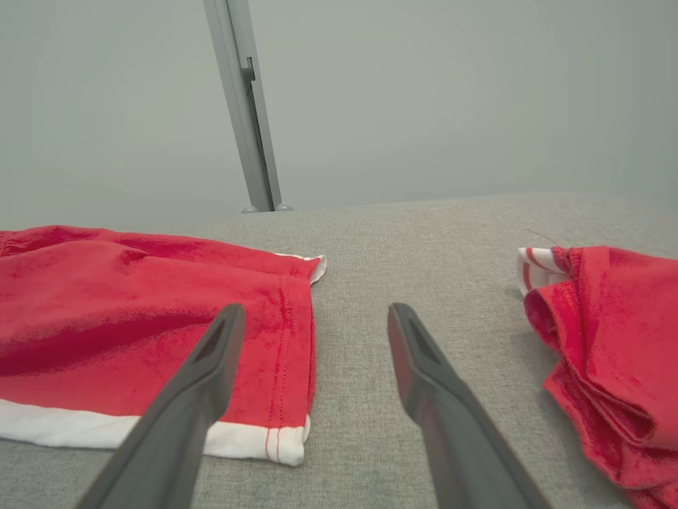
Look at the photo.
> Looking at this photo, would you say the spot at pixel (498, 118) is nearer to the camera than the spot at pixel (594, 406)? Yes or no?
No
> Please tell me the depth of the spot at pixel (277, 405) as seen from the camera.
15.7 cm
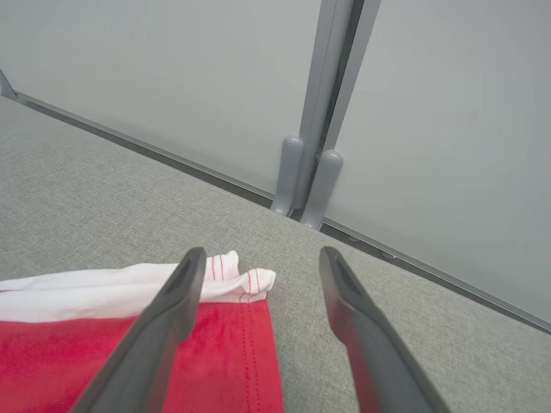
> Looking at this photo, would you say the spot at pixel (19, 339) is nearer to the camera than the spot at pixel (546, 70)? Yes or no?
Yes
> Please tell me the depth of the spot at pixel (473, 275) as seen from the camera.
51.9 cm
